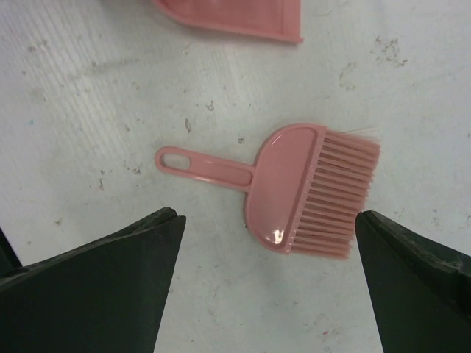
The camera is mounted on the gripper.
Question: Would the pink brush handle at (x=221, y=172) go between two walls 1.1 centimetres apart?
Answer: no

Question: Determine the length of the pink brush handle at (x=221, y=172). [cm]
Answer: 8.2 centimetres

Question: I'm wondering how far the pink brush handle at (x=221, y=172) is from the pink hand brush at (x=305, y=182). [cm]
Answer: 7.6 centimetres

